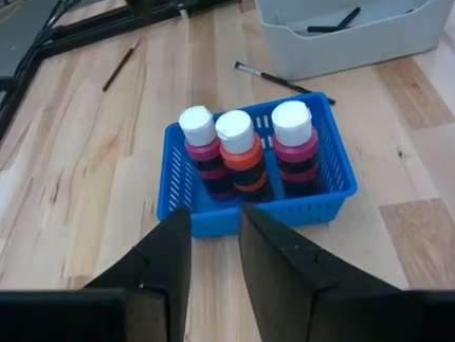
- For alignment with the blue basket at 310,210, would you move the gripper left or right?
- right
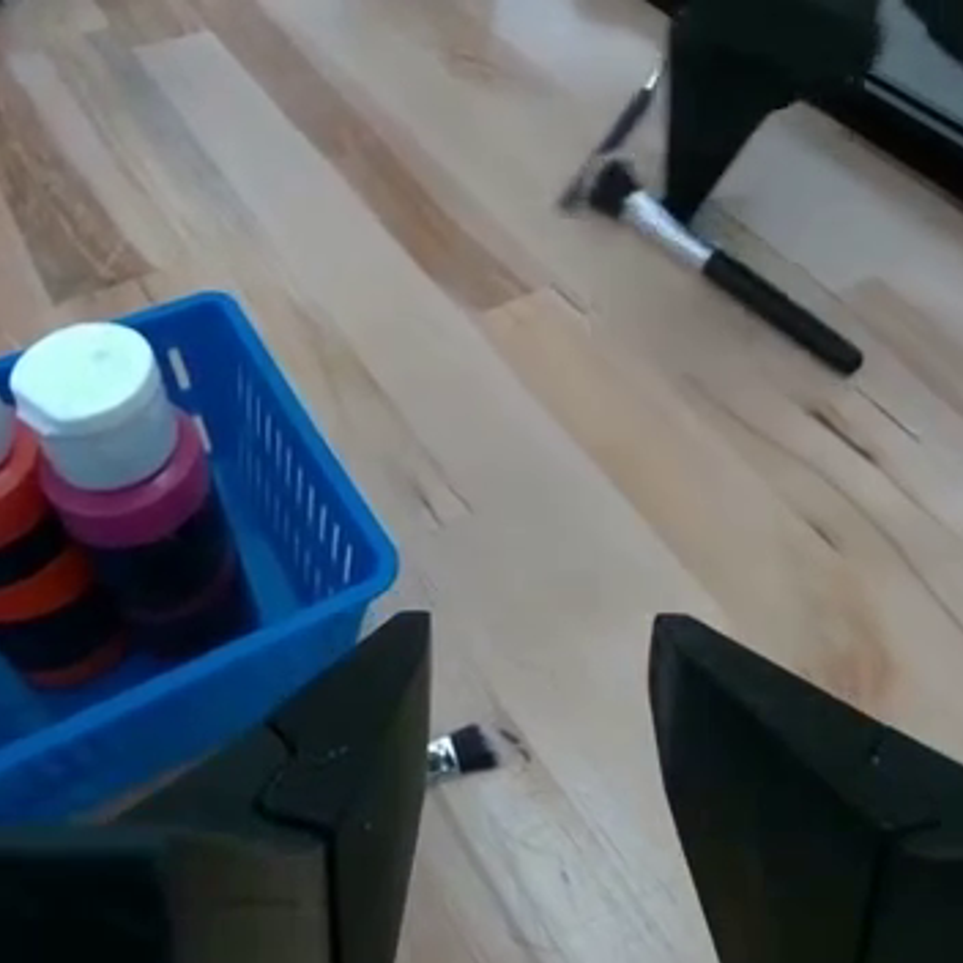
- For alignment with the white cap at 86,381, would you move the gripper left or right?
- left
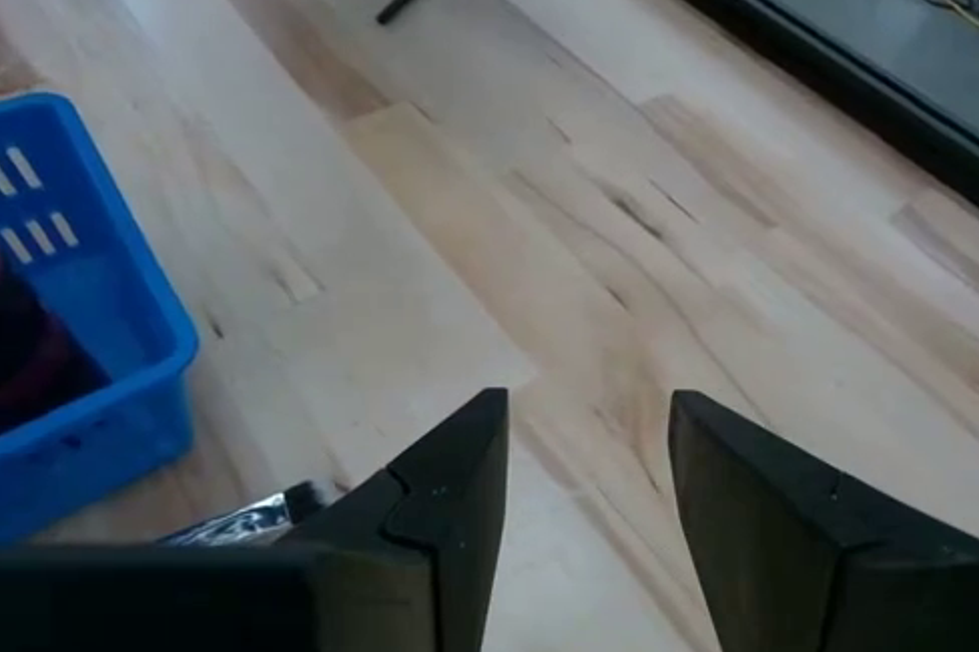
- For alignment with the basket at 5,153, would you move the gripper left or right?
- left
